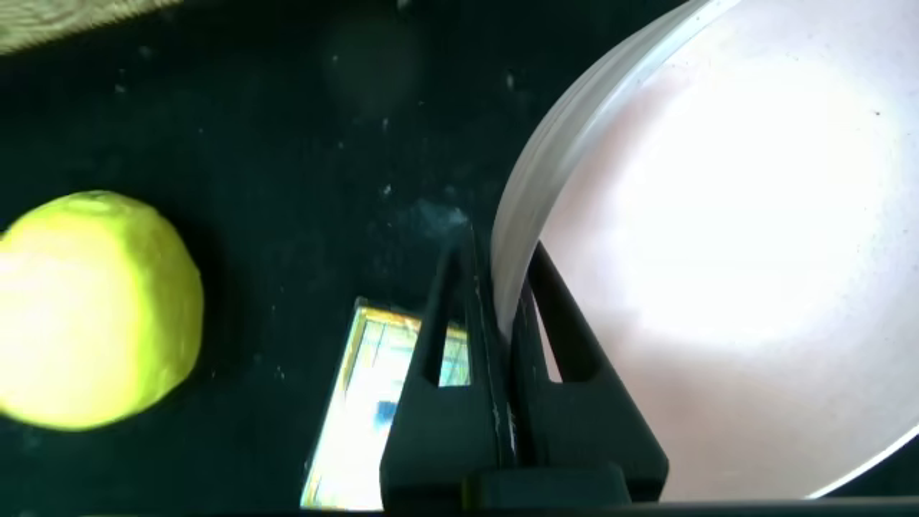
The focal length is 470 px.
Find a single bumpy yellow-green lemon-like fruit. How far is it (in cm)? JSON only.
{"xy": [88, 310], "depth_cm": 13.7}
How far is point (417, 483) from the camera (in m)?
0.063
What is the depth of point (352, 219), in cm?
20.0
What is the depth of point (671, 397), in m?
0.144
